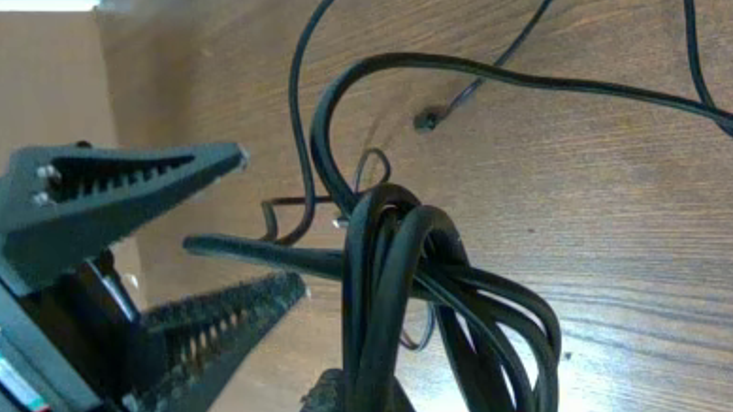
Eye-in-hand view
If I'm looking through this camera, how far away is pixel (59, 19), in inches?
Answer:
Roughly 35.5 in
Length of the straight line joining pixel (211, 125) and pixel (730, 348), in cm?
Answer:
Roughly 53.0 cm
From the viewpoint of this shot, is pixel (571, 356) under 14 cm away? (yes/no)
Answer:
No
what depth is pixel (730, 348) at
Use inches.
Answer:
Roughly 10.5 in
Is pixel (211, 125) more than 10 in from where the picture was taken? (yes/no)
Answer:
Yes
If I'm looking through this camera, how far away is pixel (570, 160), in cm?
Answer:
Roughly 31.4 cm
